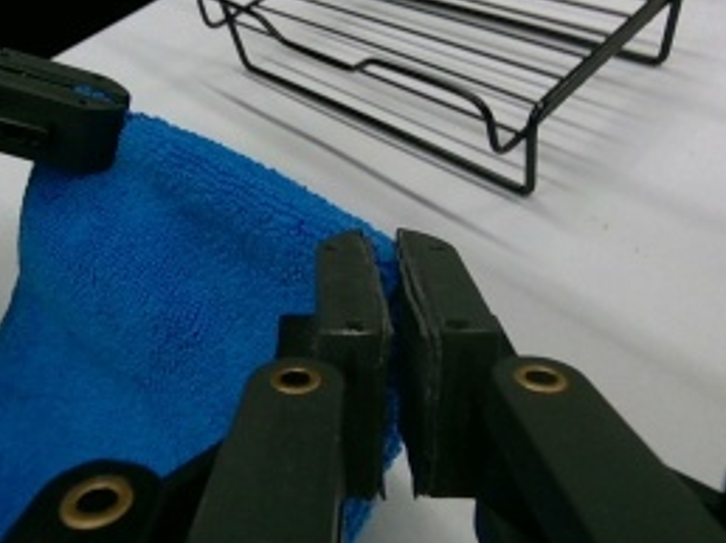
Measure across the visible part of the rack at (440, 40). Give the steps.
Actual size ≈ 25.6 cm
Opposite edges: (232, 32), (661, 60)
Apparent size = sqrt((661 - 232)^2 + (60 - 32)^2) = 430 px
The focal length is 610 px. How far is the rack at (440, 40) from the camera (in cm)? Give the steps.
Depth = focal length * actual size / apparent size = 610 * 25.6 / 430 = 36.3 cm
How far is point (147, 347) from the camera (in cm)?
16.9
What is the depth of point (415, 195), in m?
0.266
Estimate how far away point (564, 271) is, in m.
0.222
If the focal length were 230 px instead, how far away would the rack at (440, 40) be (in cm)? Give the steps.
Depth = focal length * actual size / apparent size = 230 * 25.6 / 430 = 13.7 cm
